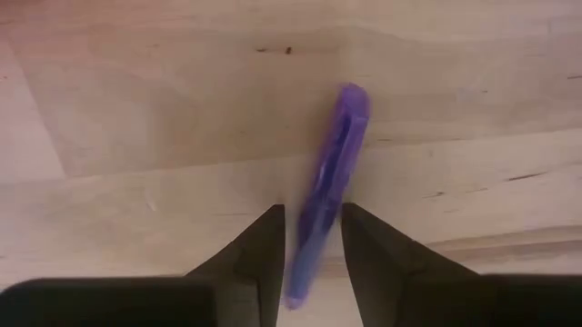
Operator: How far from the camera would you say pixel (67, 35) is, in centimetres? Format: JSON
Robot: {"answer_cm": 9.0}
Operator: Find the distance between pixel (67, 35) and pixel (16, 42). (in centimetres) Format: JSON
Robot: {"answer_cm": 1.7}
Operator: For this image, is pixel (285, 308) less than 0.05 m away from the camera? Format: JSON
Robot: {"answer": false}
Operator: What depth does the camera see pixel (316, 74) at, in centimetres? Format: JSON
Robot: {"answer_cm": 9.3}
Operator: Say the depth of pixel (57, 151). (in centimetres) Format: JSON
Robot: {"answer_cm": 10.4}
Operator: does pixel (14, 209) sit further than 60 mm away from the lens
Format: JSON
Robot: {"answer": true}
